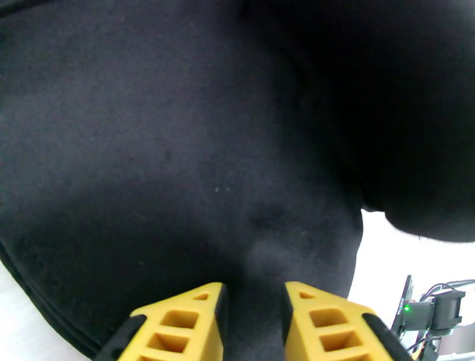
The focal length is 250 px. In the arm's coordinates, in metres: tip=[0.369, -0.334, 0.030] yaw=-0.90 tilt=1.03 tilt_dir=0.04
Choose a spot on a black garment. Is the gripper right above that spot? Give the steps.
Black garment: pixel (189, 144)
Where the gripper would land: (234, 293)
Gap right in the image ≈ -0.027 m
Gap up in the image ≈ 0.060 m
Image right, in the arm's axes = (cos(yaw), sin(yaw)) = (cos(-0.90), sin(-0.90)) = (0.622, -0.783)
Image up, in the arm's axes = (-sin(yaw), cos(yaw)) = (0.783, 0.622)
Move = gap right × image right + gap up × image up = -0.027 × (0.622, -0.783) + 0.060 × (0.783, 0.622) = (0.030, 0.058) m
New position = tip + move = (0.369, -0.334) + (0.030, 0.058) = (0.399, -0.276) m
Length of the move = √(0.030² + 0.058²) = 0.065 m
Lined up (within 0.02 m)? 0.065 ≥ 0.02, so no
